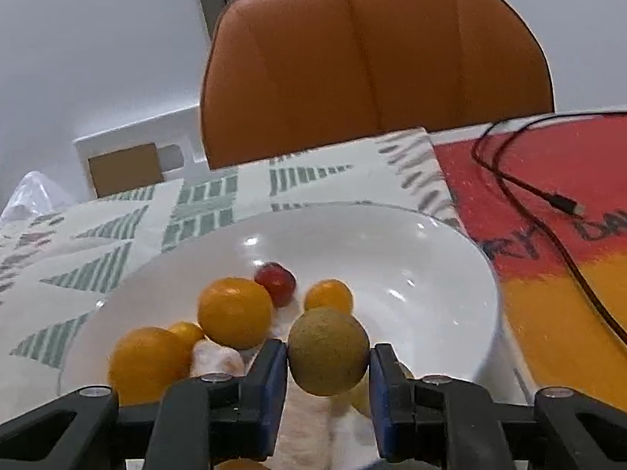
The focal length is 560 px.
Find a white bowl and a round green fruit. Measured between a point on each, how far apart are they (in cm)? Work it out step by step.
White bowl: pixel (436, 243), depth: about 27.7 cm
Round green fruit: pixel (328, 351), depth: about 13.1 cm
Difference in the image plane: about 5.7 cm
Depth difference = 27.7 - 13.1 = 14.6 cm
Straight-line distance = sqrt(difference in the image plane^2 + depth difference^2) = sqrt(5.7^2 + 14.6^2) = 15.7 cm
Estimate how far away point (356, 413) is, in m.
0.224
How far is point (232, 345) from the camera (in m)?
0.260
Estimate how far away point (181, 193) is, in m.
0.505
